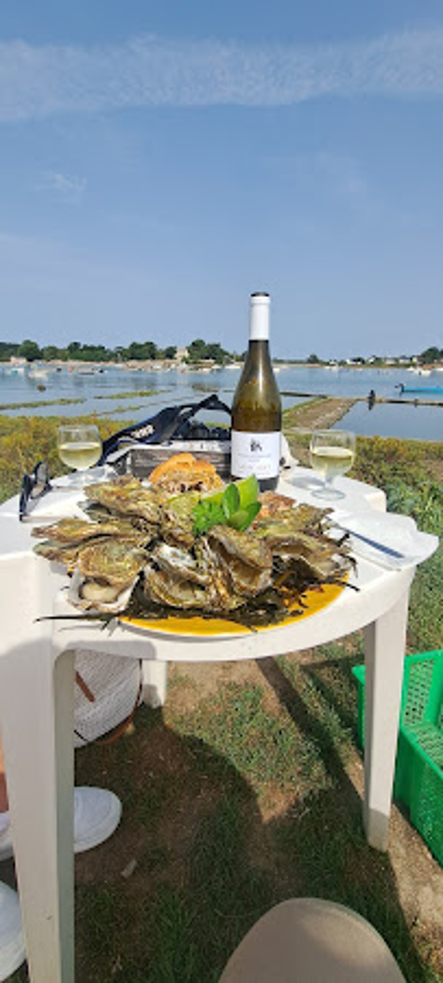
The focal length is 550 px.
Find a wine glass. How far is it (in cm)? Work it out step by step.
Location: (332, 458)
Opposite edges: (326, 498), (334, 430)
Span in the image = sqrt((334 - 326)^2 + (498 - 430)^2) = 68 px
True span: about 11.1 cm
Depth = focal length * true span / span in the image = 550 * 11.1 / 68 = 89.8 cm
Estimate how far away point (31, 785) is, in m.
0.63
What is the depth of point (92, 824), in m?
1.01
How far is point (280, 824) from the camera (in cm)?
102.3
